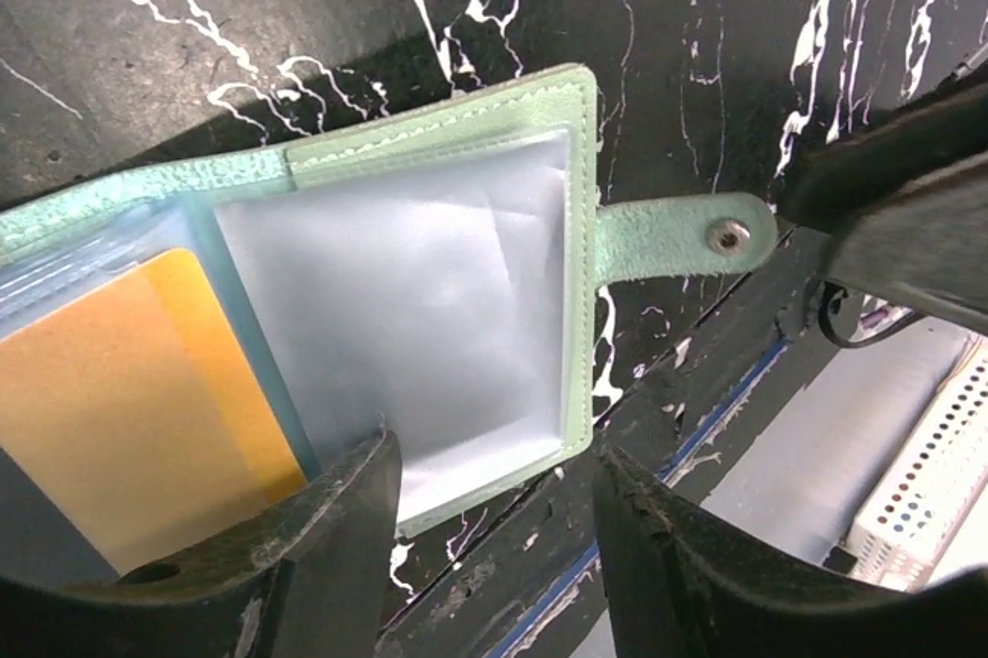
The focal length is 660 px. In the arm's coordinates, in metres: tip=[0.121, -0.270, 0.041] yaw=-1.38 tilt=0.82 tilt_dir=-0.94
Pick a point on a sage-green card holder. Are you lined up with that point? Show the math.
Sage-green card holder: pixel (420, 239)
Where the gripper would land if lowered vertically: (450, 422)
Error right in the image ≈ -0.004 m
Error up in the image ≈ 0.047 m
Image right, in the arm's axes = (cos(yaw), sin(yaw)) = (cos(-1.38), sin(-1.38)) = (0.190, -0.982)
Image up, in the arm's axes = (-sin(yaw), cos(yaw)) = (0.982, 0.190)
Move = error right · image right + error up · image up = -0.004 · (0.190, -0.982) + 0.047 · (0.982, 0.190) = (0.045, 0.013) m
Target = tip + move = (0.121, -0.270) + (0.045, 0.013) = (0.166, -0.257) m
Distance to move = √(0.045² + 0.013²) = 0.047 m
Lined up (within 0.02 m)? 0.047 ≥ 0.02, so no
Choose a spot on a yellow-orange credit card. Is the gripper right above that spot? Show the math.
Yellow-orange credit card: pixel (84, 449)
Where the gripper would land if lowered vertically: (450, 422)
Error right in the image ≈ -0.070 m
Error up in the image ≈ 0.027 m, after correcting for the viewing angle (in raw pixels, the point is below the landing spot)
Image right, in the arm's axes = (cos(yaw), sin(yaw)) = (cos(-1.38), sin(-1.38)) = (0.190, -0.982)
Image up, in the arm's axes = (-sin(yaw), cos(yaw)) = (0.982, 0.190)
Move = error right · image right + error up · image up = -0.070 · (0.190, -0.982) + 0.027 · (0.982, 0.190) = (0.013, 0.074) m
Target = tip + move = (0.121, -0.270) + (0.013, 0.074) = (0.134, -0.196) m
Distance to move = √(0.013² + 0.074²) = 0.075 m
Lined up (within 0.02 m)? 0.075 ≥ 0.02, so no
